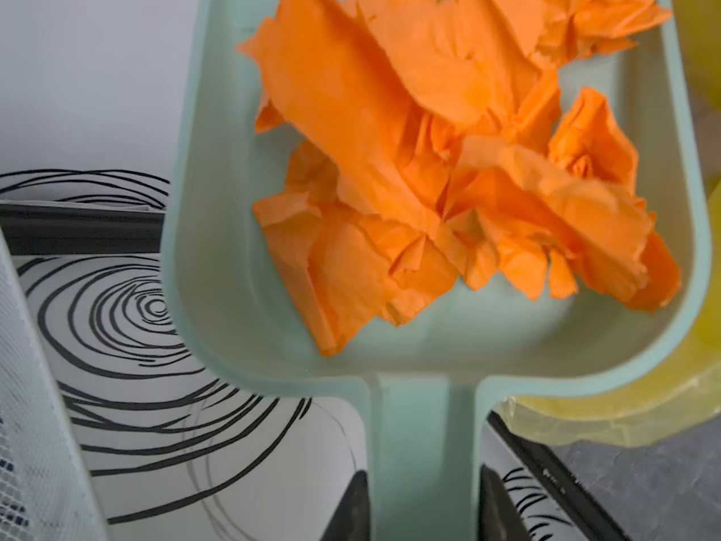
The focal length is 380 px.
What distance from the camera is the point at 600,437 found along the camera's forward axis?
4.40 inches

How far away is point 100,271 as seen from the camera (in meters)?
0.406

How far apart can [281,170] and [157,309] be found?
31.4 centimetres

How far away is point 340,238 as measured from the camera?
11.2cm

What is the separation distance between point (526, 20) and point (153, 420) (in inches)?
13.43

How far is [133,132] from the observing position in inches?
16.39

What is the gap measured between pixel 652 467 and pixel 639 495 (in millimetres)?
31

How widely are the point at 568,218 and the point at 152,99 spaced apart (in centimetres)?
42.4

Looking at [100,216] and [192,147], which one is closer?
[192,147]

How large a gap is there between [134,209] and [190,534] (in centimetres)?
31.2

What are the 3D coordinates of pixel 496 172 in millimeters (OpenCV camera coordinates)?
(35, -23, 92)

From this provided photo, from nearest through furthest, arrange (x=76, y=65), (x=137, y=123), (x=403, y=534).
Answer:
(x=403, y=534) → (x=76, y=65) → (x=137, y=123)

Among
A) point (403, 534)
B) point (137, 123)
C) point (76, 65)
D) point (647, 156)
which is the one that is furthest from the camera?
point (137, 123)

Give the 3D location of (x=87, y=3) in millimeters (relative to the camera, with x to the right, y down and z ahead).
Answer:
(-205, -193, 337)

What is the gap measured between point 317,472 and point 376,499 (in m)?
0.283

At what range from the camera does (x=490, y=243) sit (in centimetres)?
10.4

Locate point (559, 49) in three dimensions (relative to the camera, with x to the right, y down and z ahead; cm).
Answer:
(6.3, -6.5, 11.0)

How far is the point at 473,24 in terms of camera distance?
0.330 feet

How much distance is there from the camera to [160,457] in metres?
0.301

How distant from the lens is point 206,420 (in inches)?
13.11

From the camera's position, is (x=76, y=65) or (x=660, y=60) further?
(x=76, y=65)

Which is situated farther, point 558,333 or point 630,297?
point 558,333

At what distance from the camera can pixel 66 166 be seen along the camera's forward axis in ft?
1.335
